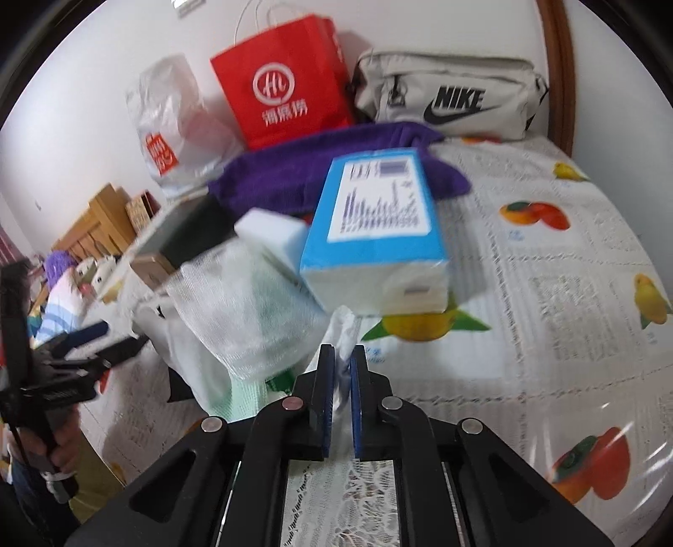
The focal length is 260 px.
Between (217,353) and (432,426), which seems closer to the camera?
(432,426)

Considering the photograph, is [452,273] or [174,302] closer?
[174,302]

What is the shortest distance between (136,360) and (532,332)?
0.369 meters

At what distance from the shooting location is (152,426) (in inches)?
6.19

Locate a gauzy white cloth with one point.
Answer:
(248, 306)

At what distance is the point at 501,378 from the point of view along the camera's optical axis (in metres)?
0.129

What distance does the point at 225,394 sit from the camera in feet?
0.465

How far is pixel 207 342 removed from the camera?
0.457ft

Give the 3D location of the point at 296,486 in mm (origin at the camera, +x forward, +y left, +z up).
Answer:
(118, 27, -118)

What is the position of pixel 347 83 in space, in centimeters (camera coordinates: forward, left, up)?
(40.0, -1.1, 40.2)

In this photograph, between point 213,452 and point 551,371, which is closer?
point 213,452

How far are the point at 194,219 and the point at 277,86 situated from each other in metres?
0.313

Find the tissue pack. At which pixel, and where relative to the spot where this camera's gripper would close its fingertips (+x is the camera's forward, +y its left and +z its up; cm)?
(378, 227), offset (2.8, -2.2, 7.3)

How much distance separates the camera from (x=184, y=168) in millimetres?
442

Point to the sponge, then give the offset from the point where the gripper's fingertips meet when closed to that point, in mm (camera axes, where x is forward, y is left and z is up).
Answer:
[274, 229], offset (73, 57, 83)

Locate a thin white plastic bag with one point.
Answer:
(343, 328)

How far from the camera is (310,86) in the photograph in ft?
1.185

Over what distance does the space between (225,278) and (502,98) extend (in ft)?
1.610

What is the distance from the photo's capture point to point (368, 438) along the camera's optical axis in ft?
0.215

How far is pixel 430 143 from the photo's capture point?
0.369 metres

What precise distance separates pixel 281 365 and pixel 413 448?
11.1 centimetres
